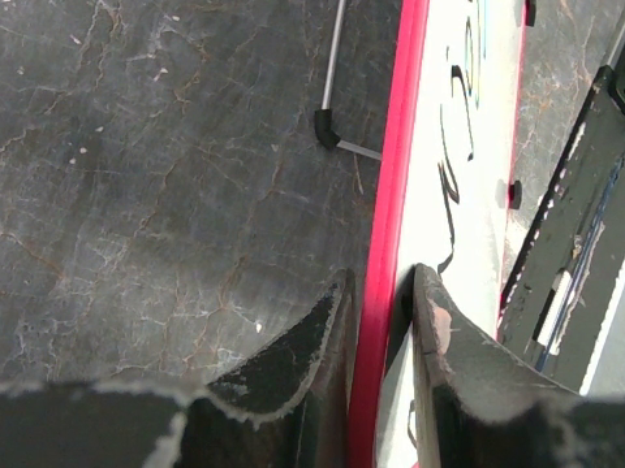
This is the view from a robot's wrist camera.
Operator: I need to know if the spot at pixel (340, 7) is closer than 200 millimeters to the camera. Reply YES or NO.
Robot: NO.
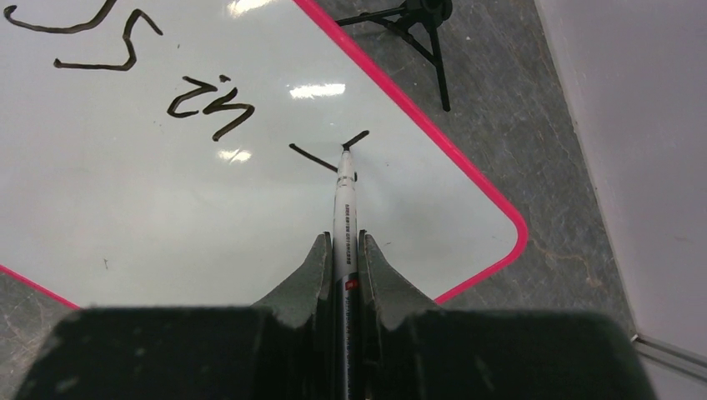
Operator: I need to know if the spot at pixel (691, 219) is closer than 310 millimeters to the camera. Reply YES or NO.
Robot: NO.
